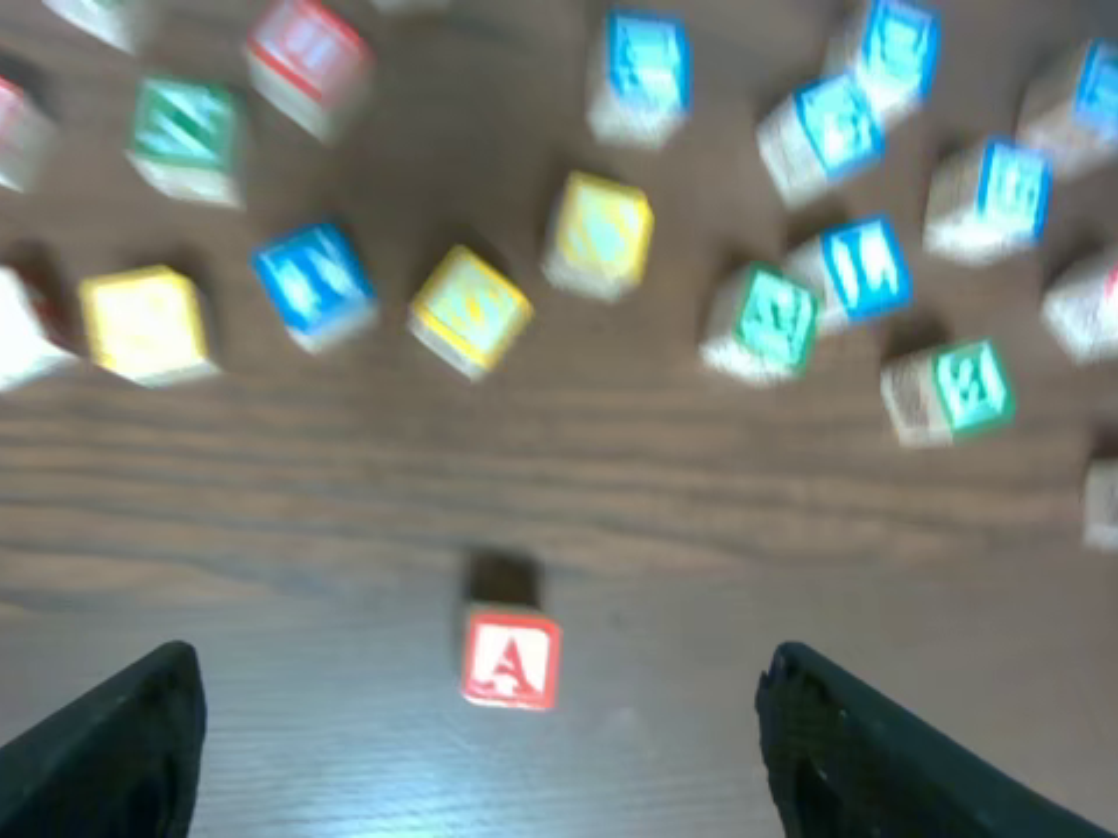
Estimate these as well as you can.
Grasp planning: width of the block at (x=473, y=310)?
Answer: Probably around 3.5 centimeters.
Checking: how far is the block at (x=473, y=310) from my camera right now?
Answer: Its depth is about 26.2 centimeters.
